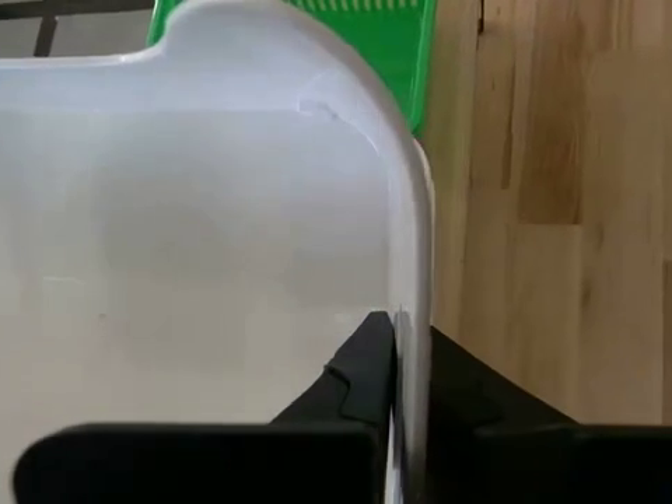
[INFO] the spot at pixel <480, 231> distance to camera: 29.0 centimeters
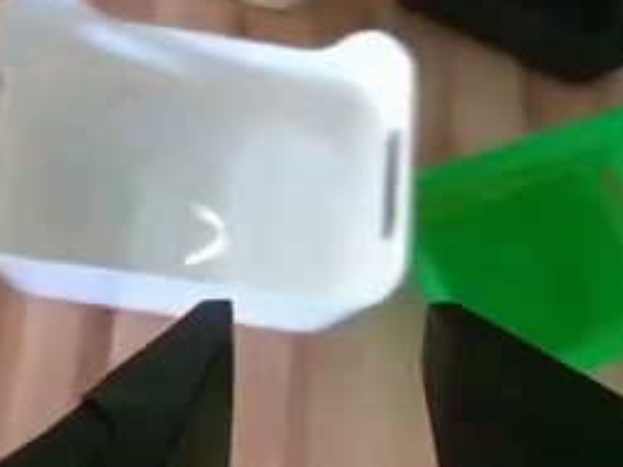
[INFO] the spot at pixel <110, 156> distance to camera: 42.7 centimeters
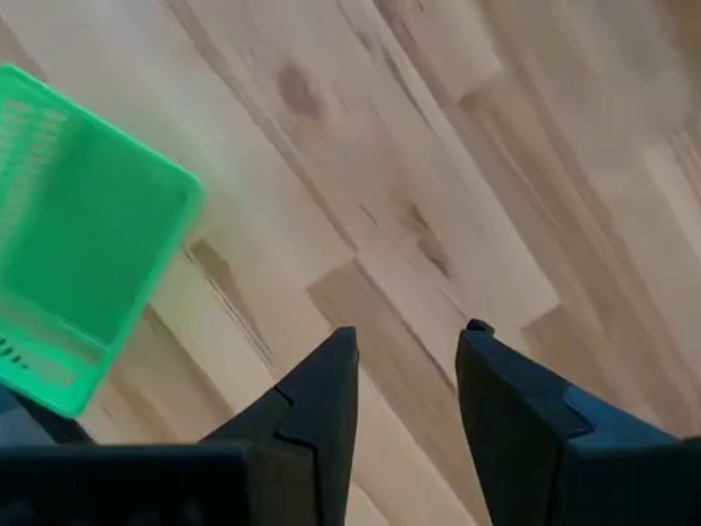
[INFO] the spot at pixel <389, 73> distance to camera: 27.7 centimeters
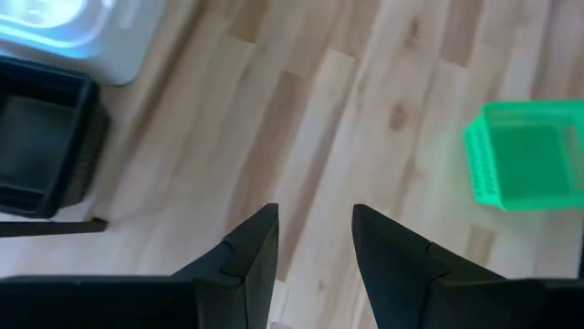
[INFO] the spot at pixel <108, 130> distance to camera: 29.1 centimeters
